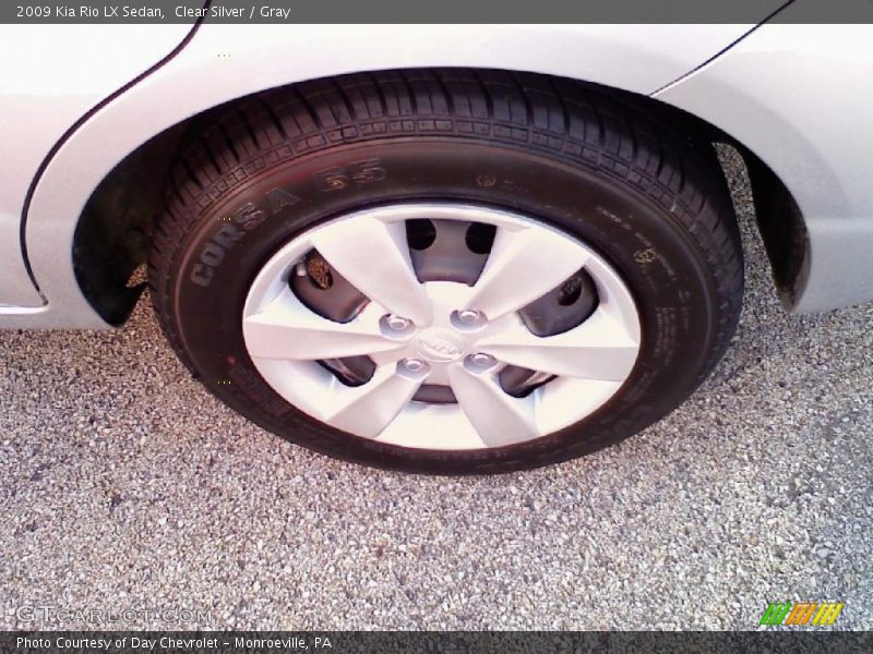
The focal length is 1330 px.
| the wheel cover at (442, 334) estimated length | 0.41 m |
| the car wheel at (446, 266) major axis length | 0.57 m |
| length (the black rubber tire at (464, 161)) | 0.53 m |
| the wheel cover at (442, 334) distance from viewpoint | 1.37 m |
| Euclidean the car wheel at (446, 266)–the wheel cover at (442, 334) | 0.08 m |
